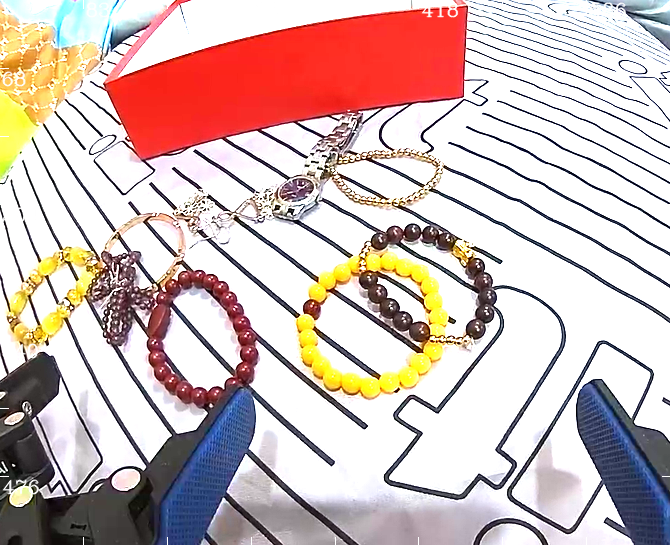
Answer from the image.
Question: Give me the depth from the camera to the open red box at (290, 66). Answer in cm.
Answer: 23.9 centimetres

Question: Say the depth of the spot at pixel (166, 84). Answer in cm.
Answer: 23.3 centimetres

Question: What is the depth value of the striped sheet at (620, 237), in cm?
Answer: 17.2 centimetres

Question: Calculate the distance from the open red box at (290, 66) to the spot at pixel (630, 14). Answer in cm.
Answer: 46.7 centimetres

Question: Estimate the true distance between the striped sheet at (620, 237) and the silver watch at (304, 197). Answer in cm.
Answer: 16.0 centimetres

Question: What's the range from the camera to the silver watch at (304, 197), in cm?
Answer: 21.6 centimetres

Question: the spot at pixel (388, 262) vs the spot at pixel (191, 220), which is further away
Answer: The spot at pixel (191, 220)

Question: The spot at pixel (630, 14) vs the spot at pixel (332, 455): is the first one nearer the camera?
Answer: No

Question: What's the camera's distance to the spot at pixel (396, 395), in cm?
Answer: 15.3 centimetres

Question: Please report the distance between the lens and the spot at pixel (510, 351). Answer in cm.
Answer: 15.4 centimetres

